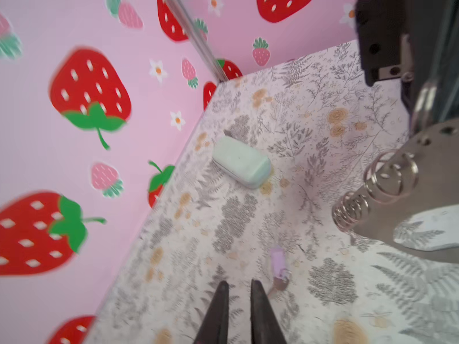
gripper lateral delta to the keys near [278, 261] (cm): right by 6.5
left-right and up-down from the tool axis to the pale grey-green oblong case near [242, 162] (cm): right by 0.8, down by 6.4
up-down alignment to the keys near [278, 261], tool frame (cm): down by 16.7
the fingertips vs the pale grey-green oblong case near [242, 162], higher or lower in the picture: lower
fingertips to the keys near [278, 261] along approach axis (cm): 16.7
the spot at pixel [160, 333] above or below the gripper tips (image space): below
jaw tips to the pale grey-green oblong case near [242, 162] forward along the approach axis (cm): 32.1
